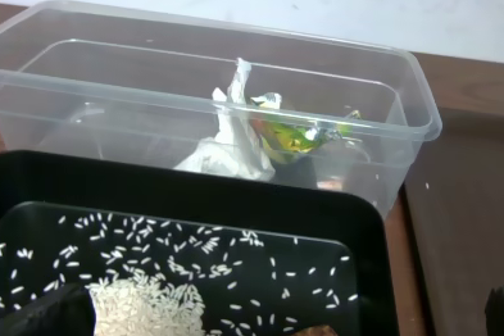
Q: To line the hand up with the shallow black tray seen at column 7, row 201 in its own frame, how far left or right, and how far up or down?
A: left 0.200 m / down 0.081 m
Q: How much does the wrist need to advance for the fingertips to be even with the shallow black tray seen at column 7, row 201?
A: 0.174 m
